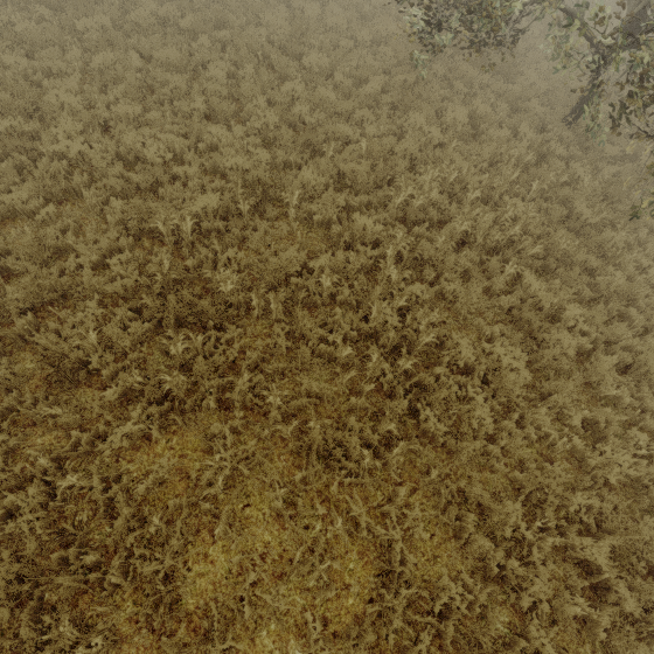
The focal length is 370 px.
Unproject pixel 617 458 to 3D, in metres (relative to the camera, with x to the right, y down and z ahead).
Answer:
(4.24, 1.90, 5.44)

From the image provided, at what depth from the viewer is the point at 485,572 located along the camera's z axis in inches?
193

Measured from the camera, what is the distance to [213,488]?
4.55 m

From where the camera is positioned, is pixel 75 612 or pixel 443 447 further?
pixel 443 447

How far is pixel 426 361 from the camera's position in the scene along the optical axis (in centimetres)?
638

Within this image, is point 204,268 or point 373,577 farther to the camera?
point 204,268

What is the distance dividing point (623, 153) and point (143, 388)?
13588mm

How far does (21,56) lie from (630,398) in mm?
14425

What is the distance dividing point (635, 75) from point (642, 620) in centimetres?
900

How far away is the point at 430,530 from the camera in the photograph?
201 inches

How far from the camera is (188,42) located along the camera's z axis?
33.8 feet

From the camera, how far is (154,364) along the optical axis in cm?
575

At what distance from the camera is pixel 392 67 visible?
10.7m

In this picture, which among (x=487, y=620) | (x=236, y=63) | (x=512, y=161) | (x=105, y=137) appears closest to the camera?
(x=487, y=620)

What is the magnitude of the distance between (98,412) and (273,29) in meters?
12.3

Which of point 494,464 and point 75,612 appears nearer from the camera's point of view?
point 75,612

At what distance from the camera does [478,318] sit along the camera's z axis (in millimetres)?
6989

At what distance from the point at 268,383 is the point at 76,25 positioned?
36.2ft

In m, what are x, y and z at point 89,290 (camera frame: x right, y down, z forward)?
(-3.73, -0.59, 5.95)

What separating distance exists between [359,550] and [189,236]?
5.66 m

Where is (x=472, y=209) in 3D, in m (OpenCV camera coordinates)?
(3.02, -2.45, 7.57)

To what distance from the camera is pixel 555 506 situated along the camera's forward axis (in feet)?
17.1

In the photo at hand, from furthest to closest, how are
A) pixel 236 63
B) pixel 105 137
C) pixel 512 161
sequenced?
pixel 236 63 → pixel 512 161 → pixel 105 137
